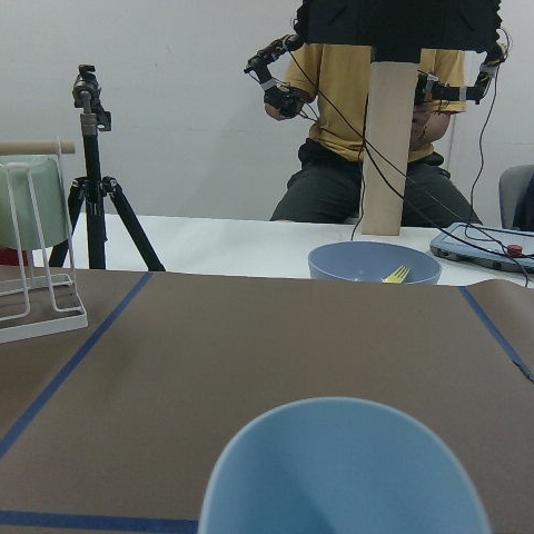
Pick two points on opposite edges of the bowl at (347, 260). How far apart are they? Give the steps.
Real span ≈ 19.6 cm
Edge pixels: (308, 259), (439, 264)
Span in pixels = √((439 - 308)² + (264 - 259)²) = 131 px
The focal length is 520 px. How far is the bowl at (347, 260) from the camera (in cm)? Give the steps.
Depth = focal length · real span / span in pixels = 520 · 19.6 / 131 = 77.8 cm
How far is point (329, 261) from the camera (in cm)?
81.8
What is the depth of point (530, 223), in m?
1.546
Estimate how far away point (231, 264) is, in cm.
101.3
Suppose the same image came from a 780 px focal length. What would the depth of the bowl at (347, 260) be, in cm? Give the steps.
Depth = focal length · real span / span in pixels = 780 · 19.6 / 131 = 116.7 cm
